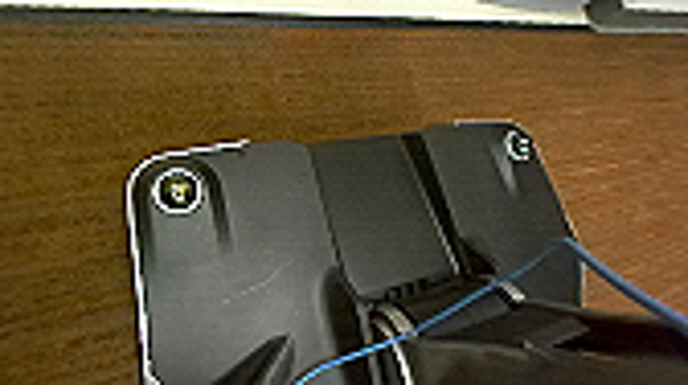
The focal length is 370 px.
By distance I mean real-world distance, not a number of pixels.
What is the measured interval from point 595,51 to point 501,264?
82.3 centimetres

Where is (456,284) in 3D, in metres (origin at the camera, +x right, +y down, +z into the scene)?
(0.138, 0.113, 0.453)

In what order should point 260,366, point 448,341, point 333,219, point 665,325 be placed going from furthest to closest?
point 333,219, point 448,341, point 665,325, point 260,366

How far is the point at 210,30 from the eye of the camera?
2.734 feet

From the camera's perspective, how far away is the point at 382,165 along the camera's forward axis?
23.17 inches

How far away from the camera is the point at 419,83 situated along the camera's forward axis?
76.7cm

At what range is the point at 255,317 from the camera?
42.2cm

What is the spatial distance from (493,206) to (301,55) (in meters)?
0.475

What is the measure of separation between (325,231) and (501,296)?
223 mm

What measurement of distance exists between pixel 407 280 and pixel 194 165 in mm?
318

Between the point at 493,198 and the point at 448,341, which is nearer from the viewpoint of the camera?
the point at 448,341

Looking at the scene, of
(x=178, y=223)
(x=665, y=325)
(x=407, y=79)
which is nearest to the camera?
(x=665, y=325)

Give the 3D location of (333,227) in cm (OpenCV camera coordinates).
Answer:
(-1.4, 4.8, 51.8)

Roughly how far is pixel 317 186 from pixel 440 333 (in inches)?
9.26

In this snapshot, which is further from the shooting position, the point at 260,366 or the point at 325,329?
the point at 325,329

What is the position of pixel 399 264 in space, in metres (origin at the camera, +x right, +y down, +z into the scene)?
(0.078, 0.101, 0.524)

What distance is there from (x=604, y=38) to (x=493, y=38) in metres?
0.430

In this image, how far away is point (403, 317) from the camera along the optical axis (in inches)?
15.36

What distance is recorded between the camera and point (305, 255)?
46.0 centimetres

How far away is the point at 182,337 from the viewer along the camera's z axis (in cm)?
40.0

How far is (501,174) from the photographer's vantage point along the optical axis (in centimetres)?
60.7

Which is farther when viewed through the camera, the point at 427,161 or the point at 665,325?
the point at 427,161

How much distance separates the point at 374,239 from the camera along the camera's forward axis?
0.528m
